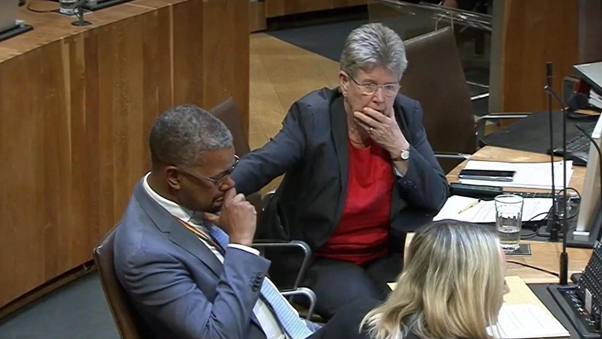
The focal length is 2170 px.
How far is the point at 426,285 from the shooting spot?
4.23 meters

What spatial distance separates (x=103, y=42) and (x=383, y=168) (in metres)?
2.04

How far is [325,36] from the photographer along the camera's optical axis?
648 inches

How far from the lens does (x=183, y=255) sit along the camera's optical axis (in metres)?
5.17

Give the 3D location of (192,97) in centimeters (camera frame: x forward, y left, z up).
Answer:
(961, 48, 32)

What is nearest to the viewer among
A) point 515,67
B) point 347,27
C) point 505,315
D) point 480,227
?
point 480,227

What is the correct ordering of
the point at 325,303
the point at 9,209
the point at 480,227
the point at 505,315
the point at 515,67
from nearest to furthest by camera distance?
the point at 480,227
the point at 505,315
the point at 325,303
the point at 9,209
the point at 515,67

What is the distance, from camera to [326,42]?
16047 mm

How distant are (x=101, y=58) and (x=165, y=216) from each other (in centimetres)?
334

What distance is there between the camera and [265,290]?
5633 millimetres

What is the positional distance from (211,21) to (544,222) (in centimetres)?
348

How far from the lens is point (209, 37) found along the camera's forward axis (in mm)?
9673

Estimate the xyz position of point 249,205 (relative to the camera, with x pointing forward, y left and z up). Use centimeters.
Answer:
(552, 13, -9)

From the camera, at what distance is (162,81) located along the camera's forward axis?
30.2ft

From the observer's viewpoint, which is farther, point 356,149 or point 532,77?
point 532,77

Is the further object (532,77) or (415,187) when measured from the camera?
(532,77)

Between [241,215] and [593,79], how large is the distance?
9.88ft

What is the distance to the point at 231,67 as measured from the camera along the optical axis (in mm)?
10040

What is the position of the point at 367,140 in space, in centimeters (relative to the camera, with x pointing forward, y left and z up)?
(683, -21, 9)

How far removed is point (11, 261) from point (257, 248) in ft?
5.20

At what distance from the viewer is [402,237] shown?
6863 mm

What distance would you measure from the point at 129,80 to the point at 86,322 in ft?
3.55

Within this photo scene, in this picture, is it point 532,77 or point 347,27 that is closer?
point 532,77
